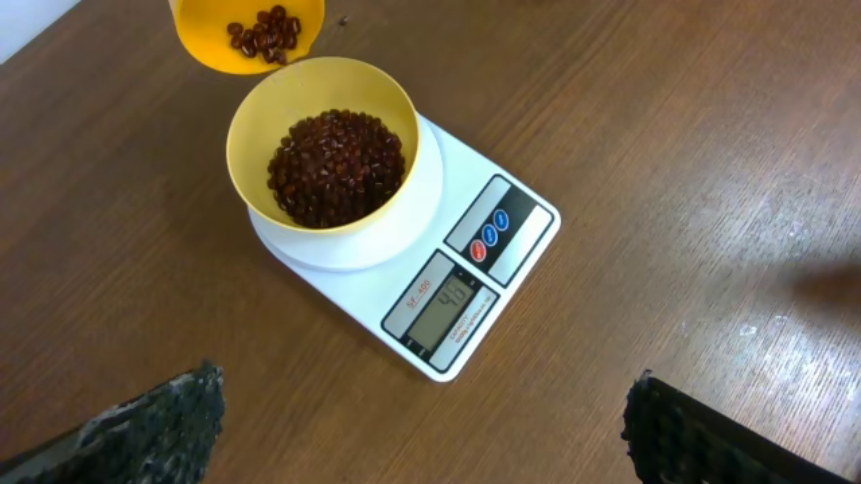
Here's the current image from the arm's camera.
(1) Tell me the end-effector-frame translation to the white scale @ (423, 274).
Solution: The gripper should go 0.6 centimeters left, 8.3 centimeters down and 19.5 centimeters forward.
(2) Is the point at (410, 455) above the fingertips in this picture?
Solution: No.
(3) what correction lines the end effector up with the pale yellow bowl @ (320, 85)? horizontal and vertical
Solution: Translate 7.6 centimeters left and 3.8 centimeters up.
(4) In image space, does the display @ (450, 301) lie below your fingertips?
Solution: No.
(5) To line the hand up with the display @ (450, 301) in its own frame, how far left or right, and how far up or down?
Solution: The sideways and vertical offset from the gripper's axis to the display @ (450, 301) is 1.3 centimeters right and 9.9 centimeters down.
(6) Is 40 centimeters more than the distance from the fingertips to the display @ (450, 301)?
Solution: Yes
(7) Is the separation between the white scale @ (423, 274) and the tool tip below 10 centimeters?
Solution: No
